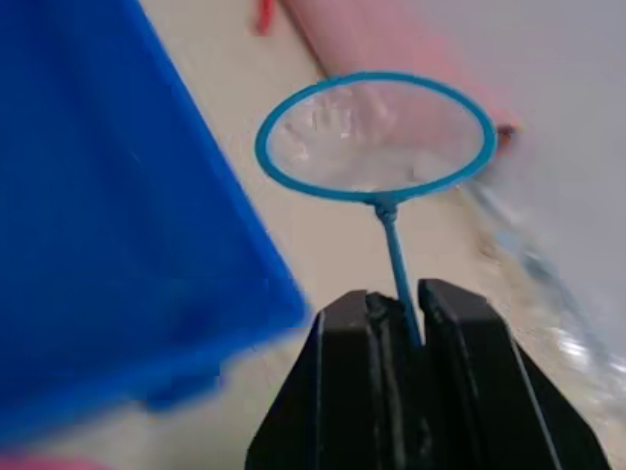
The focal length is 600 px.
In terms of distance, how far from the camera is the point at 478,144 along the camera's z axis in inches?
7.16

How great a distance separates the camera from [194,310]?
0.995ft

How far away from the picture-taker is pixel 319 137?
196mm

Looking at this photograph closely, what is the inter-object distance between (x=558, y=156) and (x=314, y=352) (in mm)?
628

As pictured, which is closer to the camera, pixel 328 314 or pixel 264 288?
pixel 328 314

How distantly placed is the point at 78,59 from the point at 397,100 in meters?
0.222

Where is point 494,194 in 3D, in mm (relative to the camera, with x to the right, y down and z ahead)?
(200, -44, 638)

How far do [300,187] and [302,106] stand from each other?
1.40 inches

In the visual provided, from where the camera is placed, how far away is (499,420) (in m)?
0.060

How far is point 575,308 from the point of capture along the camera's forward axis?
59.0 centimetres

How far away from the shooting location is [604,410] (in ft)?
1.807

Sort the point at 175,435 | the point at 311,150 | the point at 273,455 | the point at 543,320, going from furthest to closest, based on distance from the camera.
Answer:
the point at 543,320
the point at 175,435
the point at 311,150
the point at 273,455

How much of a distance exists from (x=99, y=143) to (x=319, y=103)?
0.585 feet

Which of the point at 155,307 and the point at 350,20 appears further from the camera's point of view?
the point at 350,20

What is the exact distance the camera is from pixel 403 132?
7.73 inches

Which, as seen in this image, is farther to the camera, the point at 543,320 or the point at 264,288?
the point at 543,320

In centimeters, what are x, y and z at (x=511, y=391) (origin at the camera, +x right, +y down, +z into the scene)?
(2.2, 1.7, 6.3)

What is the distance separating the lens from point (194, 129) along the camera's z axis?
297 millimetres

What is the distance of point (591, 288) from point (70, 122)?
52.9cm

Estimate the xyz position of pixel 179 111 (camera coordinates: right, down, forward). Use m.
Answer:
(-0.065, -0.061, 0.302)

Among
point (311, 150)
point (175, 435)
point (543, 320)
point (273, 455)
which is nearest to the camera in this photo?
point (273, 455)

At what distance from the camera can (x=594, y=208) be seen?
1.997ft

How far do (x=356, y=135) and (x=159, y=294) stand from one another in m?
0.156
